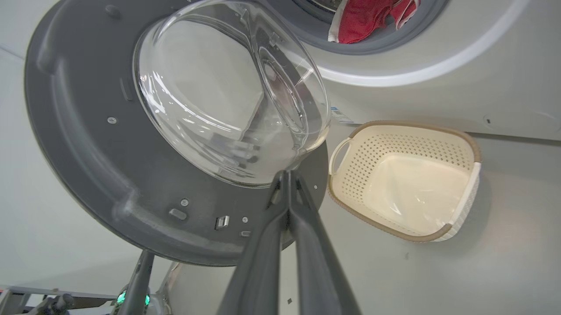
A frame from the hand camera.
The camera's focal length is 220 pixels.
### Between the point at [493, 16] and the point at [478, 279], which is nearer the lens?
The point at [493, 16].

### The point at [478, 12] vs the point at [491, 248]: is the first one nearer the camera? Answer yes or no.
Yes.

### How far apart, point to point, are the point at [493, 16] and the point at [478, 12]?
0.8 inches.

